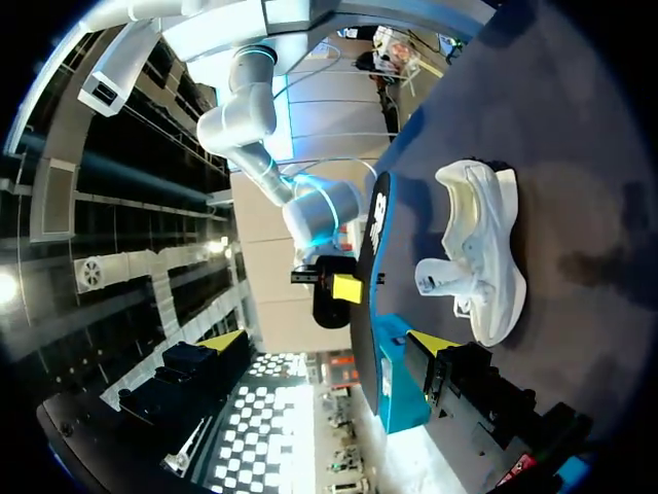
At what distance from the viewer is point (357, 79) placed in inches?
82.22

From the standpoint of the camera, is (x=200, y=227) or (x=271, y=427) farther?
(x=200, y=227)

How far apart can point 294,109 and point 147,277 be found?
4.321 m

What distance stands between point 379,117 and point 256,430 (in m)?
7.352

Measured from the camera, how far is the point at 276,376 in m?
4.992

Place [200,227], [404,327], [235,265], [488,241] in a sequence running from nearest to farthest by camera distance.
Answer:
[488,241], [404,327], [200,227], [235,265]

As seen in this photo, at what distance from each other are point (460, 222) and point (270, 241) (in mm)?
2230

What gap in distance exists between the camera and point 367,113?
2.190 metres

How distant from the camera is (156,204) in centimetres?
371.8

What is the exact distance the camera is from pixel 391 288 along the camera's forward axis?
87.1cm

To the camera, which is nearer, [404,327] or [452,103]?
[452,103]

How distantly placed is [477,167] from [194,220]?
655.7cm

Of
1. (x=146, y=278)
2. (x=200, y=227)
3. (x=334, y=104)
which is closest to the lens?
(x=334, y=104)

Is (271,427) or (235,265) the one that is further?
(235,265)

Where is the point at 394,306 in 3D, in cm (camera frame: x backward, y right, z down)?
(-83.8, 27.2, 22.0)

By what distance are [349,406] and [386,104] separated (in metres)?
6.404

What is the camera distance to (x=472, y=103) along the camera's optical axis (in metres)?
0.258

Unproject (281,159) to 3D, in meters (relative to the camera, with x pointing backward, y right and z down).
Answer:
(-1.937, -0.448, -0.899)

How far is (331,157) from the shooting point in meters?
2.160

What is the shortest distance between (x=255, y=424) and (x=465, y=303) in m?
6.633

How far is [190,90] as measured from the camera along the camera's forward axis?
3463mm

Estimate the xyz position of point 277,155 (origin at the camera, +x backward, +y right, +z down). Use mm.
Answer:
(-1910, -485, -923)

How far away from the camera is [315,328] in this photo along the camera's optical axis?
2.633 m
